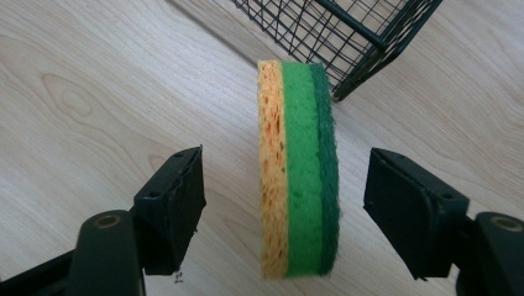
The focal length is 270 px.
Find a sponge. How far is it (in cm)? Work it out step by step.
Position in the image: (299, 163)
Opposite edges: (261, 169), (336, 168)
Span in pixels = √((336 − 261)² + (169 − 168)²) = 75 px
Actual span ≈ 2.4 cm
Distance from the camera = focal length × actual span ÷ span in pixels = 270 × 2.4 ÷ 75 = 8.6 cm
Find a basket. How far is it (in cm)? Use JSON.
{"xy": [312, 30], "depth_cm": 19.4}
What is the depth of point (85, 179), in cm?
18.4
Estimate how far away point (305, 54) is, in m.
0.193
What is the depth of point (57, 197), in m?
0.183
